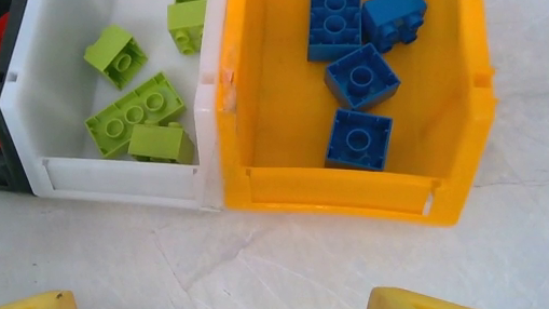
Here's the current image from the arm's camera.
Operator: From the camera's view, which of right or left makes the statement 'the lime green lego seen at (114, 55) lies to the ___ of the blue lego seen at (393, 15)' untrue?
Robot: Right
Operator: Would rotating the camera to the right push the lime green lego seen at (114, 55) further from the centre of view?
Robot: Yes
